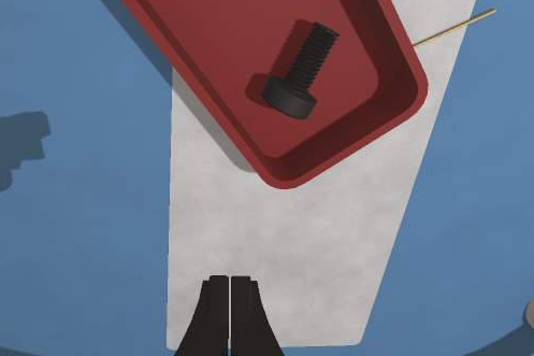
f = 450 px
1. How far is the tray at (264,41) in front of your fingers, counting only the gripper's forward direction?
approximately 21.7 centimetres
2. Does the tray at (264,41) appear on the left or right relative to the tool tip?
right
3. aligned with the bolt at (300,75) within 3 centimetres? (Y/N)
N
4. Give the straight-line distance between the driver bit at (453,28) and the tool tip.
approximately 28.4 centimetres
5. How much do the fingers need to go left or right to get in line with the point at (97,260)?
left 11.9 centimetres
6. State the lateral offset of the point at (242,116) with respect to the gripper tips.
right 0.9 centimetres
